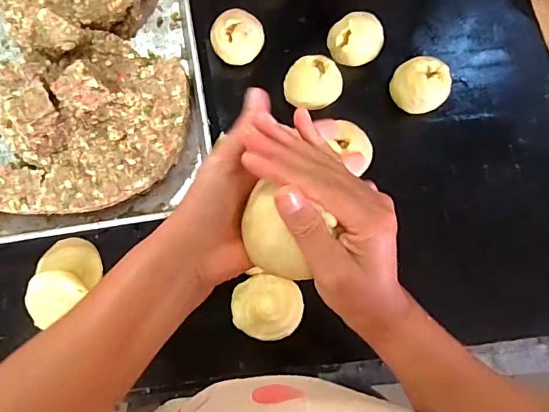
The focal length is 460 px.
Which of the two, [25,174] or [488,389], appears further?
[25,174]

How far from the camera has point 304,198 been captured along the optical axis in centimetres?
28.5

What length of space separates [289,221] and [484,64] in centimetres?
57.5

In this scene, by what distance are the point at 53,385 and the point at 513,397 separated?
306 millimetres

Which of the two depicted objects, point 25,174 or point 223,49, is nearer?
point 25,174

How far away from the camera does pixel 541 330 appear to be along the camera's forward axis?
0.68 m

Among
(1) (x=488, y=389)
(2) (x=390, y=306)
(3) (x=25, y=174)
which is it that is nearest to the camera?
(2) (x=390, y=306)

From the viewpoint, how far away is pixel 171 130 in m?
0.59

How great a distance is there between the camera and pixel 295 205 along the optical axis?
0.932 ft

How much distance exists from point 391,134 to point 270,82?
0.19 meters

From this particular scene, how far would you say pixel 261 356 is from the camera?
2.024ft

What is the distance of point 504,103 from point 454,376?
0.50 m

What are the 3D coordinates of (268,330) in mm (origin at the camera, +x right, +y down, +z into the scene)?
(-13, 153, 603)

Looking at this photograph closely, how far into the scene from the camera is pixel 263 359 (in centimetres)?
61.6

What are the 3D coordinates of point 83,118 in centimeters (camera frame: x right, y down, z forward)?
(-25.7, -11.8, 57.7)

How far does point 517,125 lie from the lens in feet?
2.32

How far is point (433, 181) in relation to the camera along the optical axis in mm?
690

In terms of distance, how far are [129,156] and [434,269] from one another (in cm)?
43.7

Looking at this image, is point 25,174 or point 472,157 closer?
point 25,174

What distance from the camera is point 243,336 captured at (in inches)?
24.26

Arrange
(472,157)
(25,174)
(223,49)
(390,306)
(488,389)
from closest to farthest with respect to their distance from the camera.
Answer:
(390,306)
(488,389)
(25,174)
(223,49)
(472,157)

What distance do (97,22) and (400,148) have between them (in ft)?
1.55

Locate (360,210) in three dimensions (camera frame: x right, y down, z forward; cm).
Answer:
(4.9, 0.1, 29.0)
